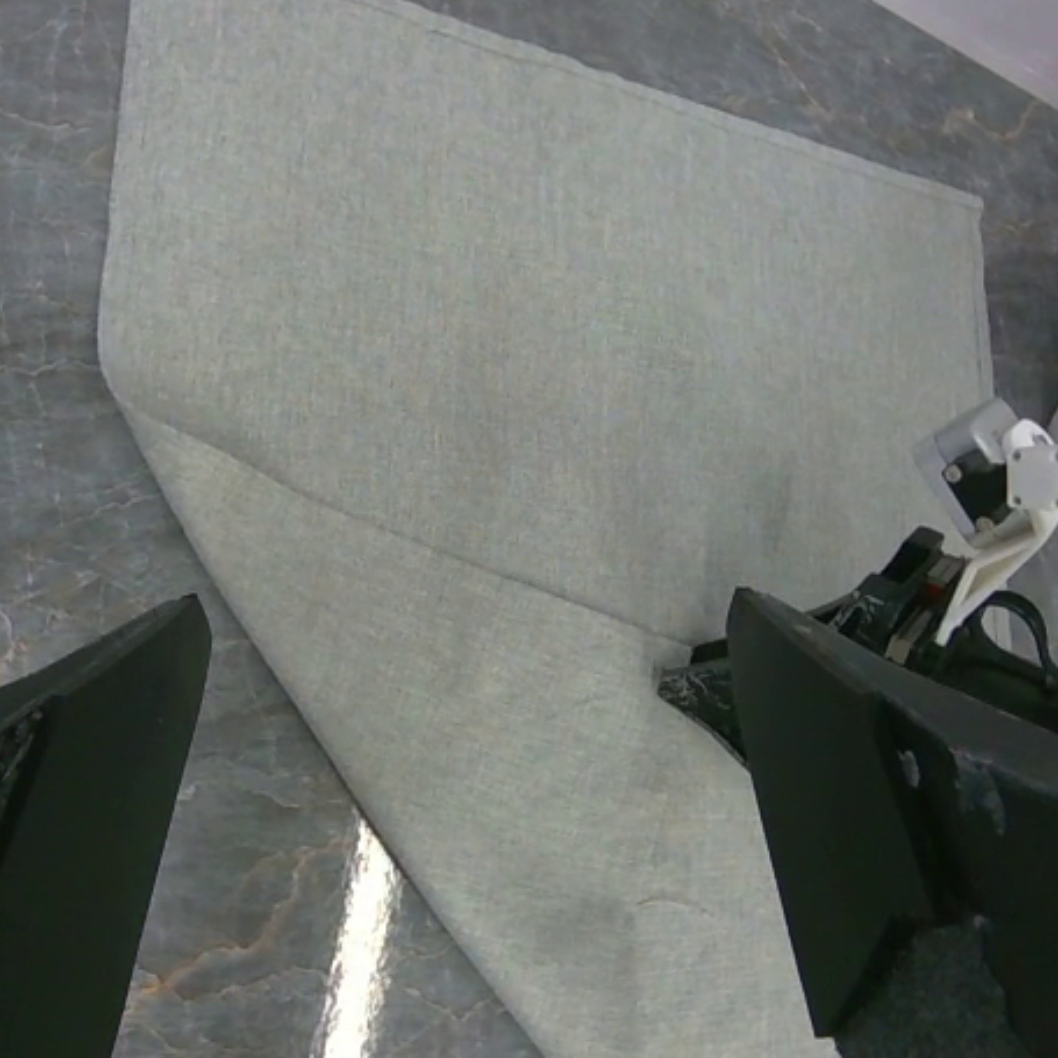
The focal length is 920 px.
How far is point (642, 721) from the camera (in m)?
0.415
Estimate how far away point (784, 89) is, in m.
0.518
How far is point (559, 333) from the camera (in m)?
0.430
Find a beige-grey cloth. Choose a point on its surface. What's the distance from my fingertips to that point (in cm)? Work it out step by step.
Where the fingertips would meet: at (466, 617), depth ≈ 14.9 cm
Beige-grey cloth: at (512, 354), depth ≈ 41.9 cm
Ahead = object depth - fingertip depth = 41.9 - 14.9 = 27.0 cm
Right of the fingertips ≈ 1.8 cm
Down from the fingertips ≈ -8.7 cm
Straight-line distance = sqrt(ahead^2 + right^2 + down^2) = sqrt(27.0^2 + 1.8^2 + (-8.7)^2) = 28.4 cm
